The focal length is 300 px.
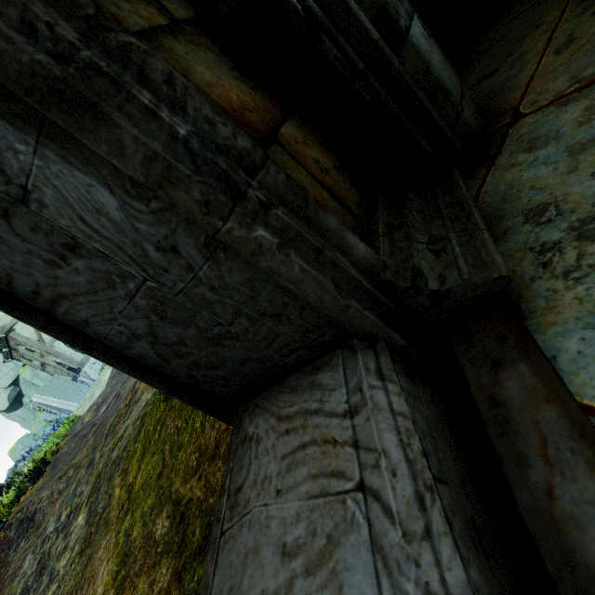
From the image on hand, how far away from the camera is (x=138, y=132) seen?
1.74 feet

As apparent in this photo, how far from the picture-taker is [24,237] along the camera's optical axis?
27.4 inches

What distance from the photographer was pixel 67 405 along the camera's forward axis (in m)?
26.3

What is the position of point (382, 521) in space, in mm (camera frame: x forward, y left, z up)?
(484, -138, -363)

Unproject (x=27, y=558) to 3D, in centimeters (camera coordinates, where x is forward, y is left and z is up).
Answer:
(398, 361, -349)

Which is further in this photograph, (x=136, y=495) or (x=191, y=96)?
(x=136, y=495)

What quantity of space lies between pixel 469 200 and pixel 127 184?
1032mm

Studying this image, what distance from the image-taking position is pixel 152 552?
6.27 ft

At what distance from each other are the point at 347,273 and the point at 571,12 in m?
1.77

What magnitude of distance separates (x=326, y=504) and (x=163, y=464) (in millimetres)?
2323

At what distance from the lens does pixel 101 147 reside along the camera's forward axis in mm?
517

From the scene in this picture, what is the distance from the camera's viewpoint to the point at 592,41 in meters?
1.14

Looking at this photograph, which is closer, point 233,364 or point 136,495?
point 233,364

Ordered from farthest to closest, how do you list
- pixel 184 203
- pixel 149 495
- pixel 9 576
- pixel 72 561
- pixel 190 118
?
pixel 9 576 > pixel 72 561 > pixel 149 495 > pixel 190 118 > pixel 184 203

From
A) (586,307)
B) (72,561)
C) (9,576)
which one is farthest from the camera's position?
(9,576)

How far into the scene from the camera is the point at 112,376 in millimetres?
10727

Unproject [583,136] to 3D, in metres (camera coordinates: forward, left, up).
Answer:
(0.93, -0.89, 0.50)

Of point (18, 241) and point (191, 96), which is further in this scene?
point (18, 241)

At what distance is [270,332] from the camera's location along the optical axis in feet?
2.73

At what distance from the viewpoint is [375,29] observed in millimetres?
1043

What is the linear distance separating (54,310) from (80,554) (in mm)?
3268

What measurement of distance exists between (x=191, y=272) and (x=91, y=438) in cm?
680

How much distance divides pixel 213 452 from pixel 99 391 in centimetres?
1141
